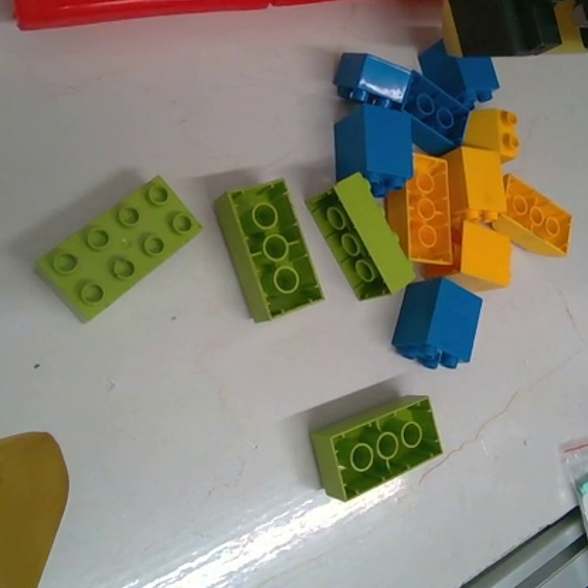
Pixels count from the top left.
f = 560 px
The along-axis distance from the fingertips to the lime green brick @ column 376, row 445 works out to 14 cm.
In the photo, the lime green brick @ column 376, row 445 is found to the right of the gripper.
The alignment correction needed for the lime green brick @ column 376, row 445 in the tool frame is 2 cm to the right and 13 cm down.
